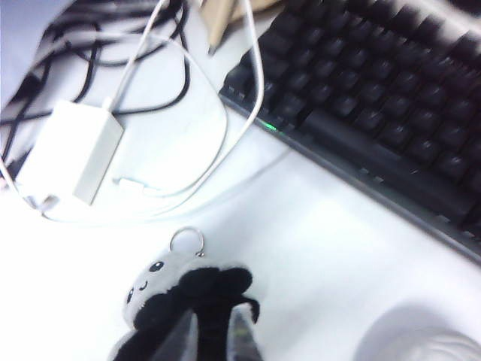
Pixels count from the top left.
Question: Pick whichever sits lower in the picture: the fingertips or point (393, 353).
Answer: point (393, 353)

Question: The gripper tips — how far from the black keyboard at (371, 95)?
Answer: about 19.3 cm

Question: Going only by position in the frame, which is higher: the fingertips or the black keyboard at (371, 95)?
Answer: the black keyboard at (371, 95)

